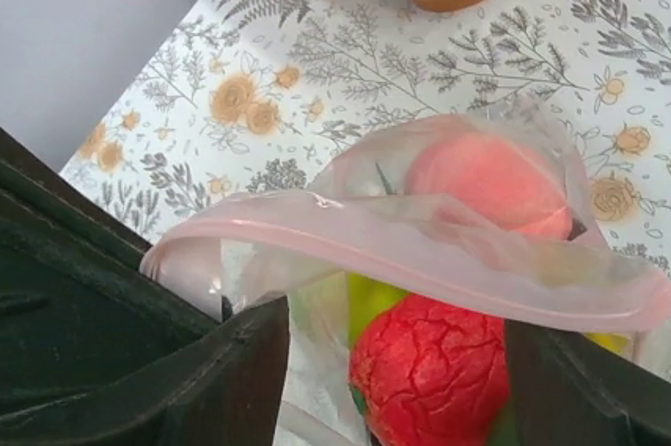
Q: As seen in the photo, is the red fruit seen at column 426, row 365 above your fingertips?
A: No.
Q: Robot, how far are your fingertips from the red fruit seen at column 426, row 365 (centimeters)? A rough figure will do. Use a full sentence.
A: The Euclidean distance from the gripper fingertips to the red fruit seen at column 426, row 365 is 6 centimeters.
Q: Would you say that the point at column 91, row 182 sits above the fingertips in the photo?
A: Yes.
